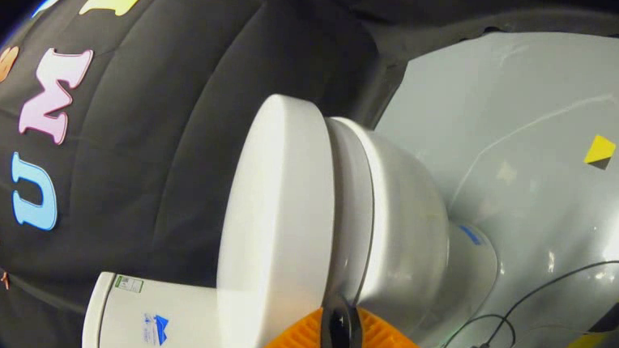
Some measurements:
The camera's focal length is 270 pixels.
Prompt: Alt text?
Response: A white toilet seen sideways on a shiny grey floor, with orange gripper fingers in front.

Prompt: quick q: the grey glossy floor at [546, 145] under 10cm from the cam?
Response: no

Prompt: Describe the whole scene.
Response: A white toilet stands on a glossy grey floor, and the view is turned on its side. Behind it is black fabric decorated with colourful letters, including a pink M and a blue U. Orange gripper fingers show at the bottom edge, and a dark cable and a yellow and black marker are on the floor.

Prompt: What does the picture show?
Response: It shows a sideways view of a white toilet in front of a black fabric backdrop, with the gripper's orange fingers at the bottom edge.

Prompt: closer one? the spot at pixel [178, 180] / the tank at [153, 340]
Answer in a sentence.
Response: In this photo, of the spot at pixel [178, 180] and the tank at [153, 340], the one closer to the camera is the tank at [153, 340].

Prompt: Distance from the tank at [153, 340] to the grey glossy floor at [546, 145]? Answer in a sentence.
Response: The real-world distance between the grey glossy floor at [546, 145] and the tank at [153, 340] is approximately 79.0cm.

